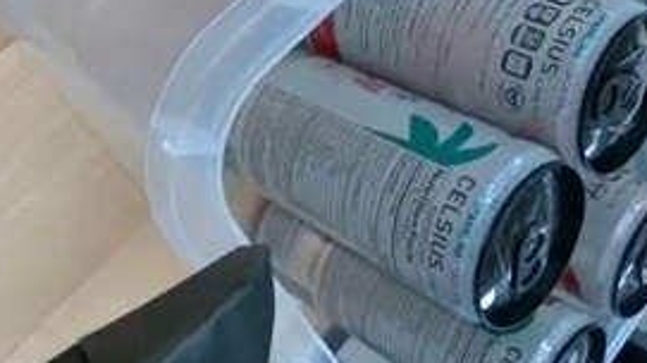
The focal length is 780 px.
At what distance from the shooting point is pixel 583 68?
8.58 inches

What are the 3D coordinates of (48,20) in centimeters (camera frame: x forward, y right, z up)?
(27.1, -9.2, 5.5)

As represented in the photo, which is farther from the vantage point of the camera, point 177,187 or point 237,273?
point 177,187

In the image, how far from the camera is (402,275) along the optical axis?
0.244 m

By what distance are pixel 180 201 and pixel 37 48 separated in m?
0.146

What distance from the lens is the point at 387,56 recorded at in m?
0.274

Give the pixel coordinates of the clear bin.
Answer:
(225,82)

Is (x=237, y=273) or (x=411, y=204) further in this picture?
(x=411, y=204)

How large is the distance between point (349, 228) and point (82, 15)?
4.71 inches

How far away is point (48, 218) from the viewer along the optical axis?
299 millimetres

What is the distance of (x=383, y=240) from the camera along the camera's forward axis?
0.242 meters

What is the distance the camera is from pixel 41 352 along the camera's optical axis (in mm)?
318

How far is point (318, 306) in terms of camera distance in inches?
13.51

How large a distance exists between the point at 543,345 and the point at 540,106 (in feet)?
0.298

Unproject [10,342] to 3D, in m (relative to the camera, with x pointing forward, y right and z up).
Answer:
(0.308, -0.116, -0.060)

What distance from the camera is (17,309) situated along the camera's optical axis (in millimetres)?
304

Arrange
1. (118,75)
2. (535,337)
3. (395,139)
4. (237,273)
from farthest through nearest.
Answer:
(118,75)
(535,337)
(395,139)
(237,273)

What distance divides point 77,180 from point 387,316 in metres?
0.128
